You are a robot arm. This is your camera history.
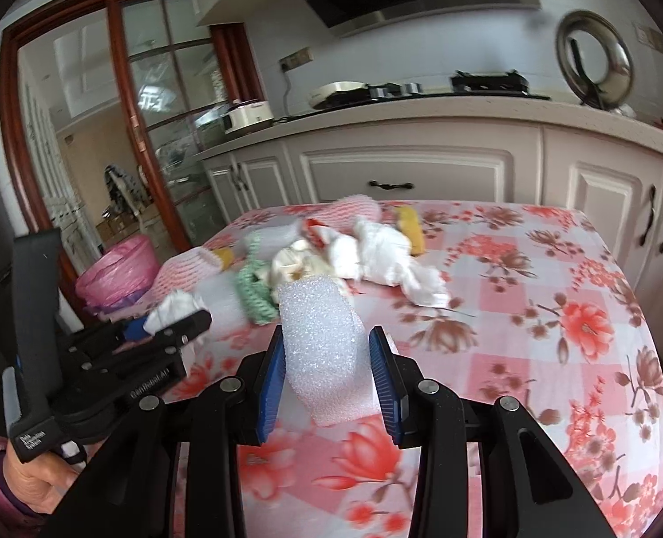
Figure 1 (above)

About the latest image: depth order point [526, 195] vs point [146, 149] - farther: point [146, 149]
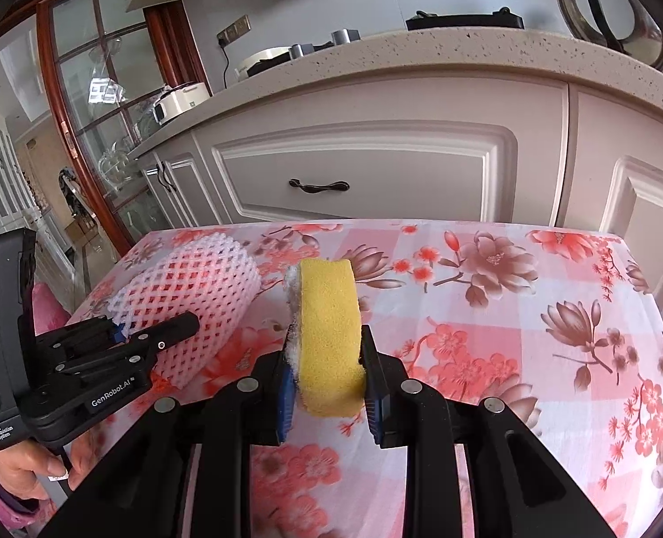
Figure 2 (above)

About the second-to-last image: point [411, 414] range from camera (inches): 2.7
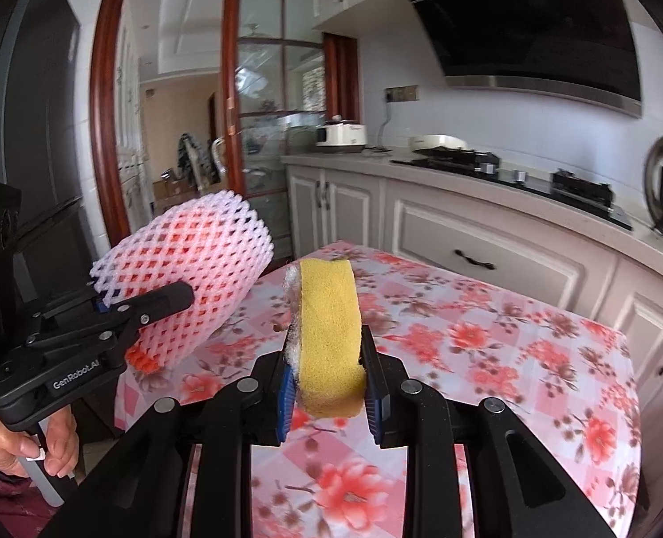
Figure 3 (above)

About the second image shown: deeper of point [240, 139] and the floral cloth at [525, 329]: point [240, 139]
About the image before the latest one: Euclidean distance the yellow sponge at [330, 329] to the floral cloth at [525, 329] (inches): 5.8
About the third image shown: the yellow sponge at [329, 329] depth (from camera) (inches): 4.1
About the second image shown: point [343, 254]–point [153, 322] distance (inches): 7.1
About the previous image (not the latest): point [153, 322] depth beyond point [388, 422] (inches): 3.8
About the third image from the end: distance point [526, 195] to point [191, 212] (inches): 65.1
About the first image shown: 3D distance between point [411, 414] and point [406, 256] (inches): 9.4
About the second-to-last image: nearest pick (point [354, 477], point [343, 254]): point [354, 477]
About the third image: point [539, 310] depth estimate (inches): 16.9
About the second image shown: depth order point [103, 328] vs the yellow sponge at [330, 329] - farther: point [103, 328]
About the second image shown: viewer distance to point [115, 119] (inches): 37.0
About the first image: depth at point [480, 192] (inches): 19.9
